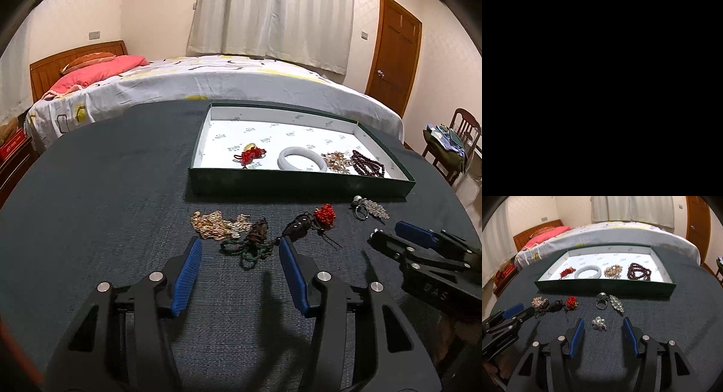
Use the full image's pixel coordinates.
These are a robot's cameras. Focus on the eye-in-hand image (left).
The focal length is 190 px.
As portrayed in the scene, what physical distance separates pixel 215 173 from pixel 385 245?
17.1 centimetres

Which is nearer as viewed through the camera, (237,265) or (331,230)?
(237,265)

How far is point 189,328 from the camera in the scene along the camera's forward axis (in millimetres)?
100

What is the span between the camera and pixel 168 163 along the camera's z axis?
0.749ft

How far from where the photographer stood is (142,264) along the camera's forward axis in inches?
5.12

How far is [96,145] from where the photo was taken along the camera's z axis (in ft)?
0.863

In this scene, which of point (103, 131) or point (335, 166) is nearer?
point (335, 166)

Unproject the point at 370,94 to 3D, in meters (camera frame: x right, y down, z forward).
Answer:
(1.576, -1.226, 1.598)

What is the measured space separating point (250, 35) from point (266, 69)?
1.259 meters

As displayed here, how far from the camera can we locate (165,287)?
0.069 m

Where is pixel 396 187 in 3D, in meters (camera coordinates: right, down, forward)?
(0.220, -0.011, 0.195)

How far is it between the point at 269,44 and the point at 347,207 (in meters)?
1.897

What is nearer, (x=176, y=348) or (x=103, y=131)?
(x=176, y=348)

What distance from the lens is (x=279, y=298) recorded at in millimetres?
121

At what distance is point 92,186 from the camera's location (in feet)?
0.616

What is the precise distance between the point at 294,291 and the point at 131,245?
13.9cm

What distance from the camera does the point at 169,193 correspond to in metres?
0.190

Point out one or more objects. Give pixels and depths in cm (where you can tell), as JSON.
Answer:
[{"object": "tangled green-brown cord necklace", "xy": [251, 246]}, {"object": "green tray", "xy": [301, 184], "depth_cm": 18.4}, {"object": "dark worktop", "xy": [90, 211], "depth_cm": 15.9}]
